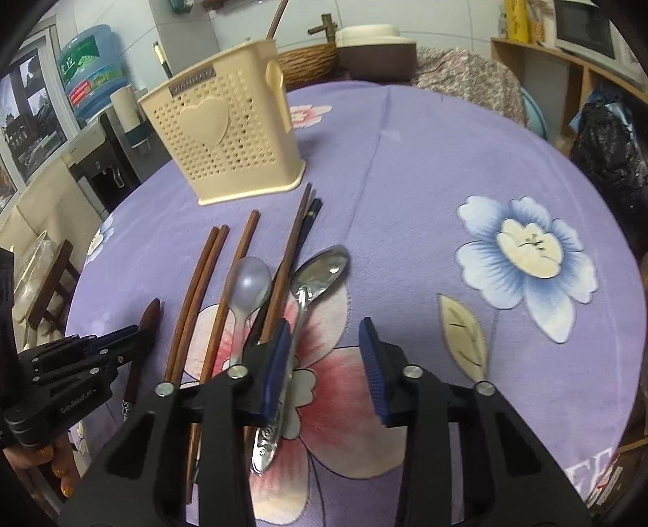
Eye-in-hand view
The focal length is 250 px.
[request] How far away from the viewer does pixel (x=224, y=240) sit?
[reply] About 22.0 cm.
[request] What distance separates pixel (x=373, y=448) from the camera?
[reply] About 9.7 cm.
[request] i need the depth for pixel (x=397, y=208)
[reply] About 20.1 cm.
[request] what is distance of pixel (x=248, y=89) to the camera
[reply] About 16.3 cm.
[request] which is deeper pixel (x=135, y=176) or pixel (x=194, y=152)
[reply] Pixel (x=135, y=176).
